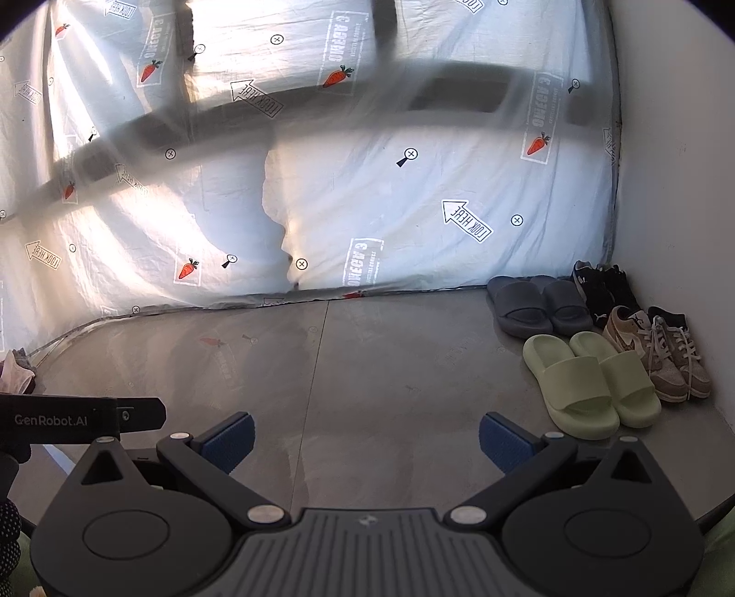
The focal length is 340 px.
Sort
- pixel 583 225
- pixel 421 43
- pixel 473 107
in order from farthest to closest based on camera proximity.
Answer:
pixel 583 225, pixel 473 107, pixel 421 43

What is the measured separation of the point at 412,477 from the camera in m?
0.40

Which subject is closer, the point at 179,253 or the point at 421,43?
the point at 421,43

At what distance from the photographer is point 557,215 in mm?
715

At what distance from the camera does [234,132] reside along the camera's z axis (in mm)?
617

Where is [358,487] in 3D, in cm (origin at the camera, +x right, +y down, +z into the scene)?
(-1.2, 19.4, 39.7)

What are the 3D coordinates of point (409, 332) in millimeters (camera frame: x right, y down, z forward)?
(83, 1, 682)

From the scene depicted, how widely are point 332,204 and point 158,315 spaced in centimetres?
58.1

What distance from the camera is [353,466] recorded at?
426 mm

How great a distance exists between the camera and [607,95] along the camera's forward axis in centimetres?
52.9

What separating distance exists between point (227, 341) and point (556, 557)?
0.74 m

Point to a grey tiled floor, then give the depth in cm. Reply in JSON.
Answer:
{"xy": [345, 367], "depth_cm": 60.4}

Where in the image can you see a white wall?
(679, 183)

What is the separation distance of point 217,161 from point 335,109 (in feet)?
0.93

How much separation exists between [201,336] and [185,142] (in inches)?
18.06

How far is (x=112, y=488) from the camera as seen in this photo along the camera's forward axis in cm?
5.2

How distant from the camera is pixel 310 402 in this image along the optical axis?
1.753 ft

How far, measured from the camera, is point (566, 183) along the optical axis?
0.67 m

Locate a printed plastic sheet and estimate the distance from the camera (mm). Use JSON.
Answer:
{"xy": [367, 206], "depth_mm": 723}

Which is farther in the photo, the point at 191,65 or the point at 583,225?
the point at 583,225
